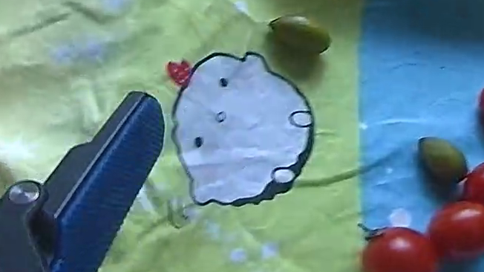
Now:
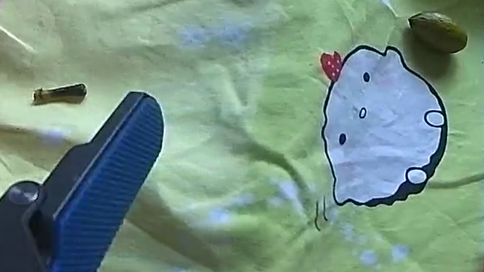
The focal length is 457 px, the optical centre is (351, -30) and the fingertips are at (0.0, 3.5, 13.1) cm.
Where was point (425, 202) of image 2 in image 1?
[295, 201]
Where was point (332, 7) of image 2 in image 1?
[180, 18]
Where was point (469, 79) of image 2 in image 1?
[339, 77]
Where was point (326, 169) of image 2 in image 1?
[179, 169]
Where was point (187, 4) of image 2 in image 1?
[58, 25]
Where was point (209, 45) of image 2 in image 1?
[76, 61]
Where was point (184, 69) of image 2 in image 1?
[55, 84]
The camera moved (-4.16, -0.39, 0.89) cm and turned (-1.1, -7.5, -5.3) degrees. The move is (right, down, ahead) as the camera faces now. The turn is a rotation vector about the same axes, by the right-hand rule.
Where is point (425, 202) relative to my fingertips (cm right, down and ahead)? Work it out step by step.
Same point in image 1: (295, 201)
Lens distortion: too large to triangulate
Estimated depth: about 17.4 cm
Right of the camera: about 3.2 cm
Down from the camera: about 9.9 cm
From the fingertips = (right, down, depth) - fingertips = (3.2, 9.9, 17.4) - (0.0, 3.5, 13.1) = (3.2, 6.4, 4.3) cm
Between the fingers? no
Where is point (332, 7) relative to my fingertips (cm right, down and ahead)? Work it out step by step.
Same point in image 1: (180, 18)
Lens distortion: too large to triangulate
Estimated depth: about 18.3 cm
Right of the camera = (x - centre x) * depth / focal length = (332 - 351) * 18.3 / 457 = -0.8 cm
Down from the camera = (y - centre y) * depth / focal length = (7 - (-30)) * 18.3 / 457 = 1.5 cm
From the fingertips = (right, down, depth) - fingertips = (-0.8, 1.5, 18.3) - (0.0, 3.5, 13.1) = (-0.8, -2.0, 5.2) cm
Between the fingers? no
